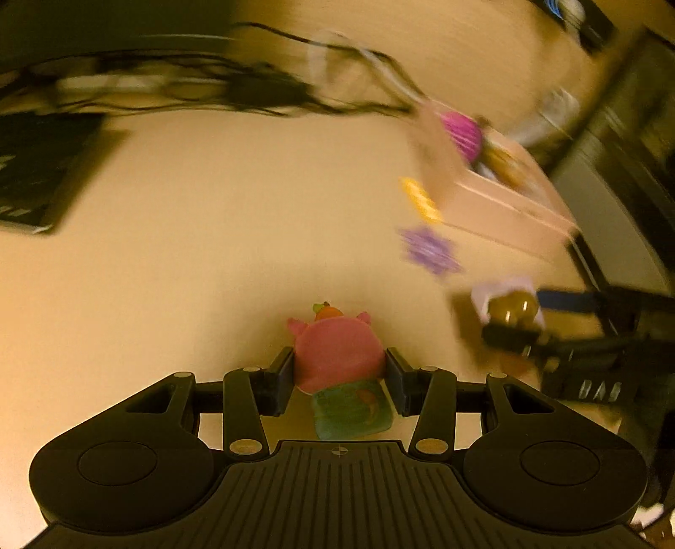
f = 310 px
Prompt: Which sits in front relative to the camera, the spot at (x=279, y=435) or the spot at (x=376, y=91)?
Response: The spot at (x=279, y=435).

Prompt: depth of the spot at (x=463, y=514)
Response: Around 3.9 cm.

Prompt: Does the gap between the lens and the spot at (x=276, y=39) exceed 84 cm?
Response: No.

